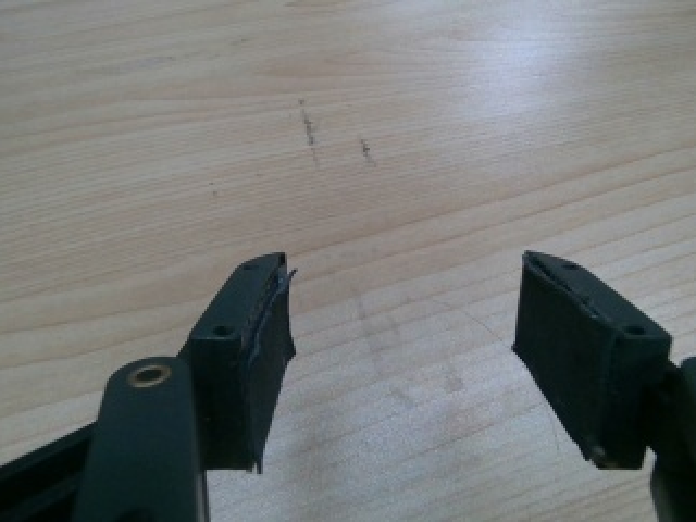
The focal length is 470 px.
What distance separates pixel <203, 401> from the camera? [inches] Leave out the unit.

2.9

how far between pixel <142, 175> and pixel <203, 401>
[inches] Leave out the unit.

5.7

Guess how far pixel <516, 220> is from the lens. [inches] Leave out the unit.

6.8

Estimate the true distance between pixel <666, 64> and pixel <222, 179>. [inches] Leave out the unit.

8.3

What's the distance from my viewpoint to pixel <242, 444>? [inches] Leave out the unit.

2.9

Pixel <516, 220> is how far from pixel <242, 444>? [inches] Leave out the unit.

5.3

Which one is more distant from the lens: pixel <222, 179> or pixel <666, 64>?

pixel <666, 64>

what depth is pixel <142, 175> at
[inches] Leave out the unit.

7.5

